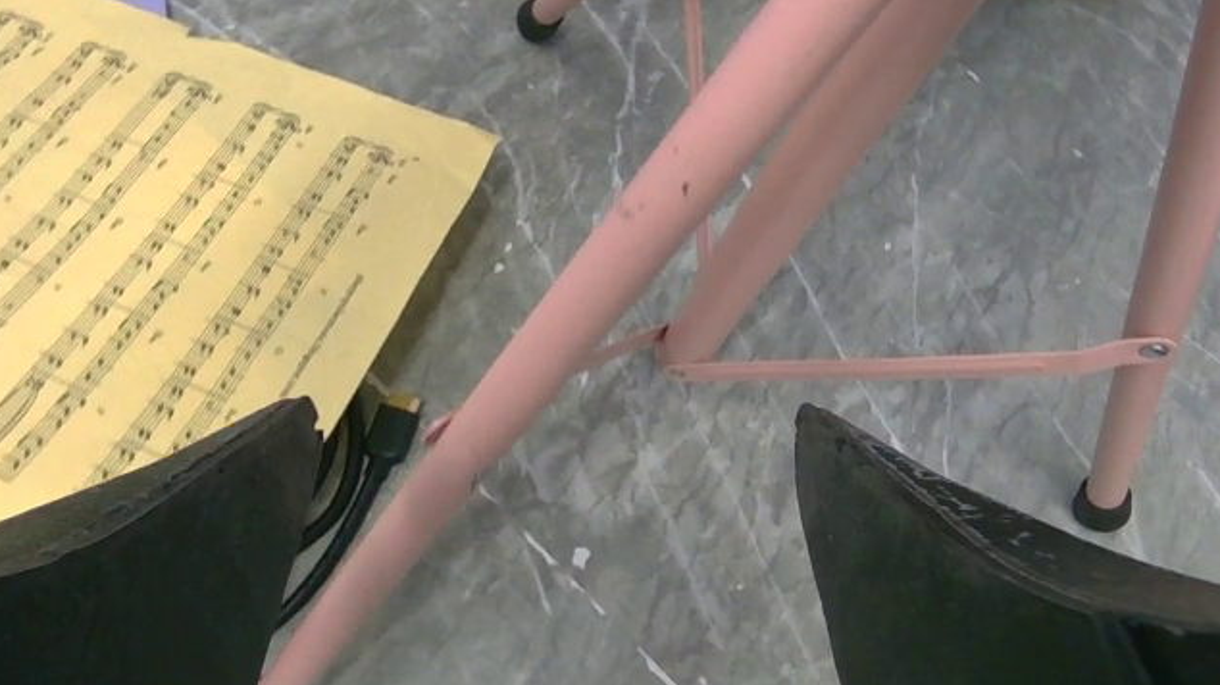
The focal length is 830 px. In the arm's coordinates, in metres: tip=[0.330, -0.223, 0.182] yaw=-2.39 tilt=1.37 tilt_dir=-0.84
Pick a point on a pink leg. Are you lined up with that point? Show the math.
Pink leg: pixel (620, 243)
Spot straight below the gripper: (502, 588)
Offset right in the picture ≈ 0.008 m
Offset up in the picture ≈ 0.022 m
Picture right, in the arm's axes = (cos(yaw), sin(yaw)) = (cos(-2.39), sin(-2.39)) = (-0.731, -0.683)
Picture up, in the arm's axes = (-sin(yaw), cos(yaw)) = (0.683, -0.731)
Move = offset right · picture right + offset up · picture up = 0.008 · (-0.731, -0.683) + 0.022 · (0.683, -0.731) = (0.009, -0.022) m
Target = tip + move = (0.330, -0.223) + (0.009, -0.022) = (0.339, -0.245) m
Distance to move = √(0.009² + (-0.022)²) = 0.024 m
Lined up (within 0.02 m)? 0.024 ≥ 0.02, so no
